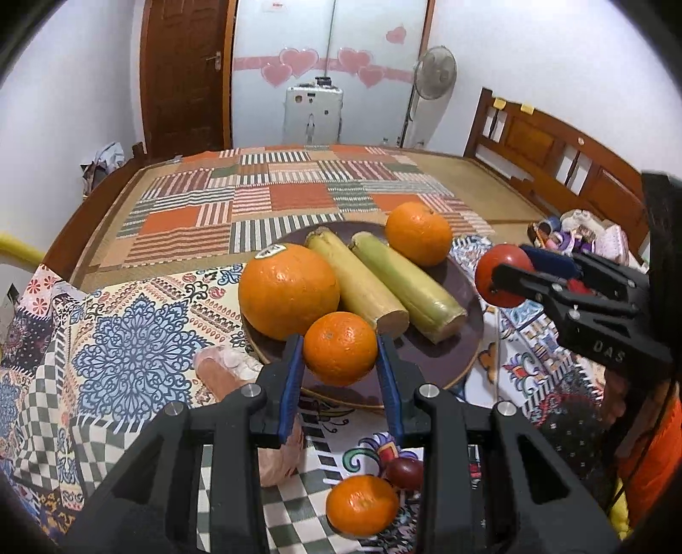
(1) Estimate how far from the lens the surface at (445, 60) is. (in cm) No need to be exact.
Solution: approximately 120 cm
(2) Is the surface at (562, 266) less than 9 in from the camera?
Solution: yes
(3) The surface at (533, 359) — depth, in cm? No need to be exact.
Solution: approximately 19 cm
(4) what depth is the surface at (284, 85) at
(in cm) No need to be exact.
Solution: approximately 153 cm
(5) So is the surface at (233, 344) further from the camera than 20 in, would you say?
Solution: no
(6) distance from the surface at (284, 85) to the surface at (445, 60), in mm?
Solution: approximately 1156 mm
